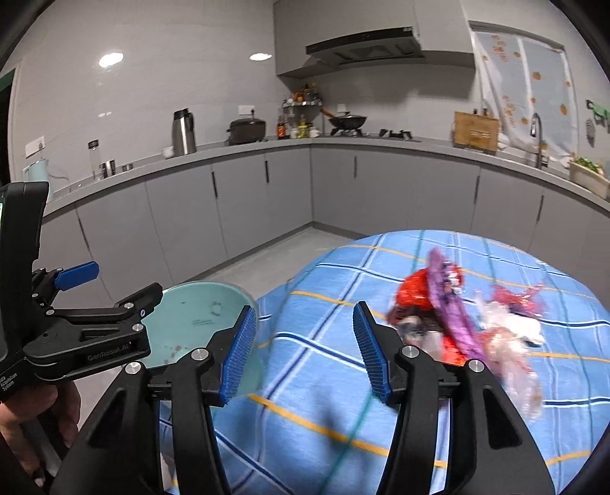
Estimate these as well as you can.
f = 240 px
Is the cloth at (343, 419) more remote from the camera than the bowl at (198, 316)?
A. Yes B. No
B
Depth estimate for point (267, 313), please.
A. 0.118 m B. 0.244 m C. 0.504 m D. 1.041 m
C
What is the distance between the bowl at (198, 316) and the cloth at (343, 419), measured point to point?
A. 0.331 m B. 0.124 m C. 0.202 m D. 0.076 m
A
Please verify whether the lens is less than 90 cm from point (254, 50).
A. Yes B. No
B
